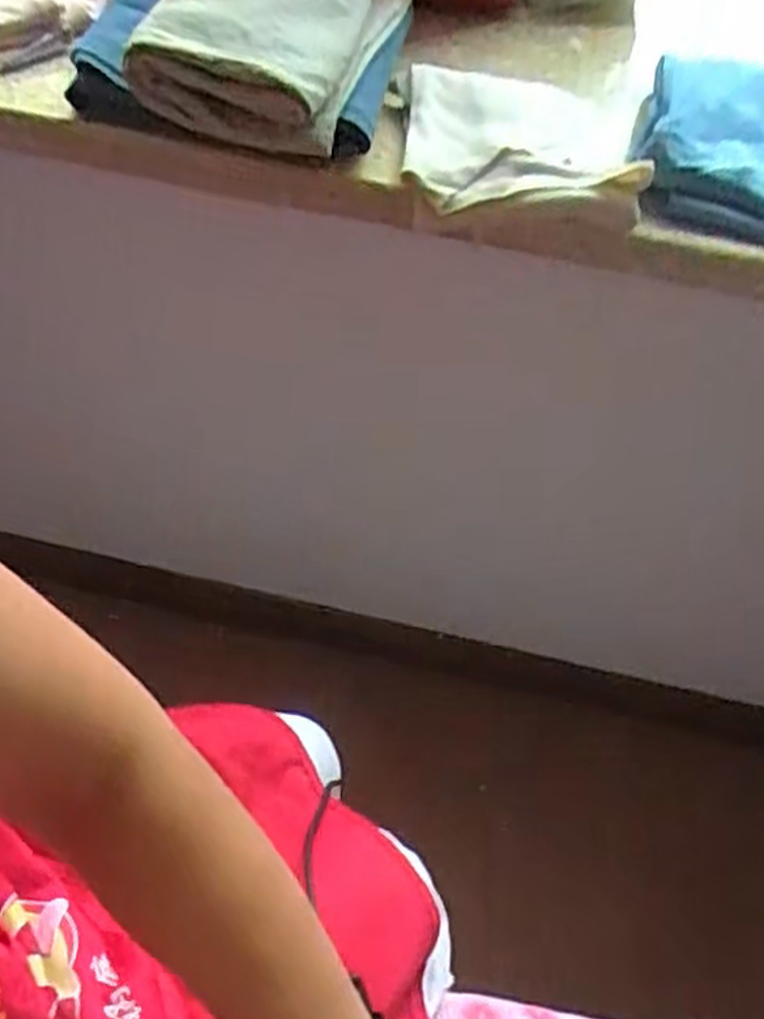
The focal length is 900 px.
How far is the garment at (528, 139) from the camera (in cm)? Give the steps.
Edge pixels: (403, 153), (653, 163)
Real span ≈ 19.4 cm
Span in pixels = √((653 - 403)² + (163 - 153)²) = 250 px
Distance = focal length · real span / span in pixels = 900 · 19.4 / 250 = 69.8 cm
